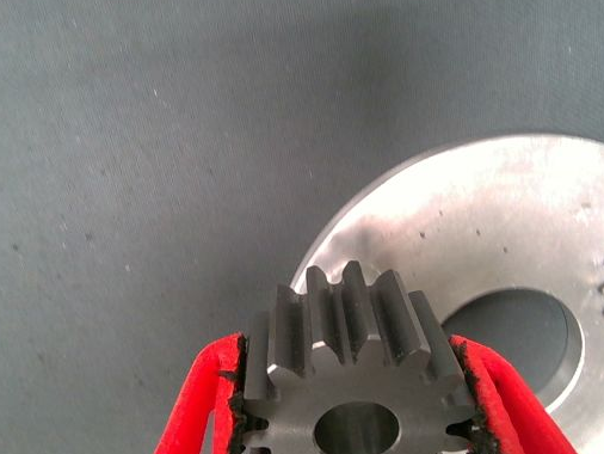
**Find the distance between the plate at <485, 221> and the camera.
(A) 7.3cm (B) 13.0cm (C) 40.7cm (D) 23.0cm**
B

**The surface at <438, 202> farther than the smaller gear at <358, 411> by?
(A) 1.9cm (B) 8.4cm (C) 4.0cm**
C

**What depth does the camera see the surface at <131, 26> at?
(A) 11.5cm (B) 4.5cm (C) 7.2cm**
A

**How much larger is the depth of the surface at <111, 278> than that of the surface at <308, 428>?
(A) 3.5cm (B) 5.3cm (C) 1.6cm (D) 2.4cm**
B

**So how far away from us is the surface at <559, 276> in this picture?
(A) 13.6cm (B) 7.3cm**
A

